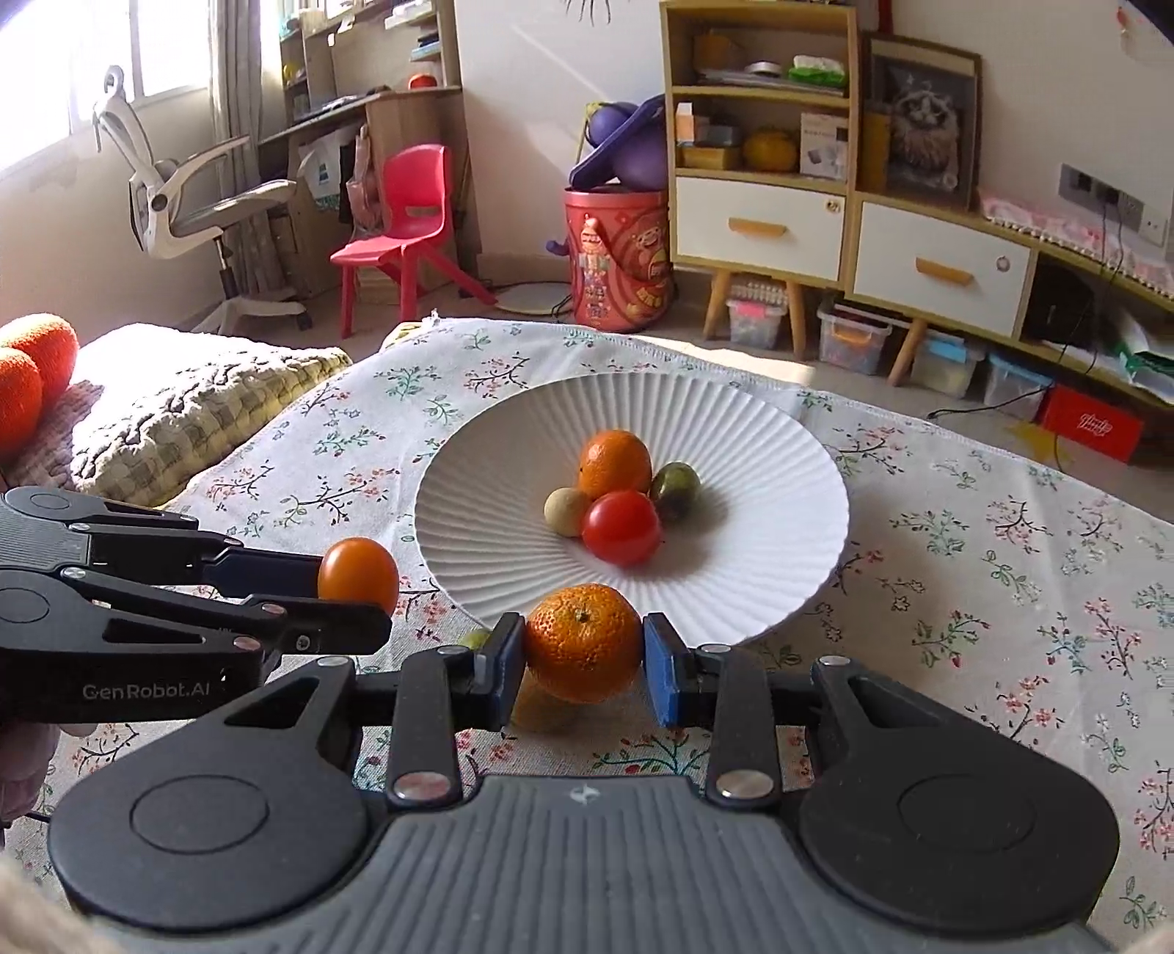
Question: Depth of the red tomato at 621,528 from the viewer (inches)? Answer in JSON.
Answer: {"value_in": 9.7}

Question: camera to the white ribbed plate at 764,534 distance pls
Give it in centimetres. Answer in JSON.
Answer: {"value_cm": 25.0}

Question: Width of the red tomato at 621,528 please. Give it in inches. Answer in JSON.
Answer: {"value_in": 1.4}

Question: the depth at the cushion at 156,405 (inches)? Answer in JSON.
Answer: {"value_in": 13.8}

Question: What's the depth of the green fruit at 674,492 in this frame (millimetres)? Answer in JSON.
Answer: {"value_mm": 270}

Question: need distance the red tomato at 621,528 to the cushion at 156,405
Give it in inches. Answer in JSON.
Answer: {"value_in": 15.8}

